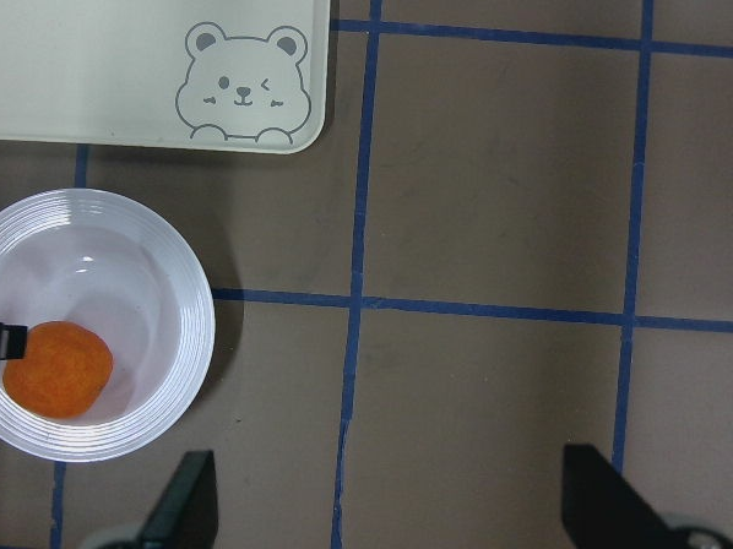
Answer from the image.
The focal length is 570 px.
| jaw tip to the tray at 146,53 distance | 17 inches |
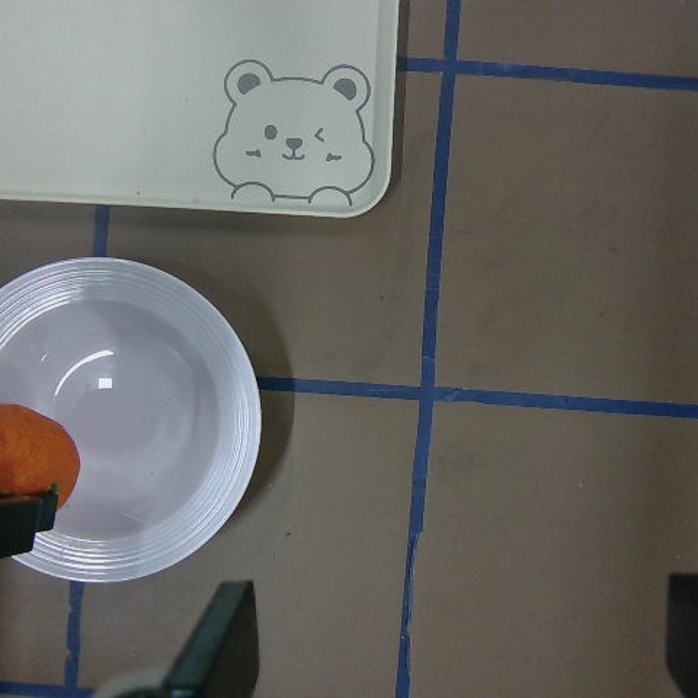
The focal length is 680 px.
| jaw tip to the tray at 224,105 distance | 17 inches |
